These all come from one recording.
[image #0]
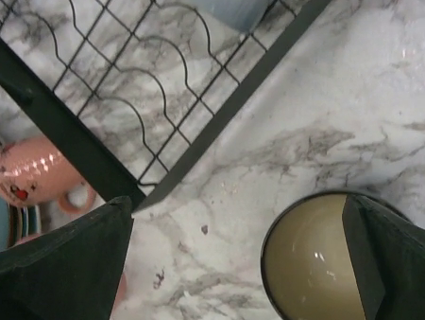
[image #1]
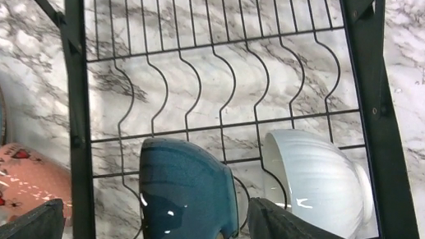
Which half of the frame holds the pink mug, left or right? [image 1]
Left.
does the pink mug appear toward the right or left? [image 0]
Left.
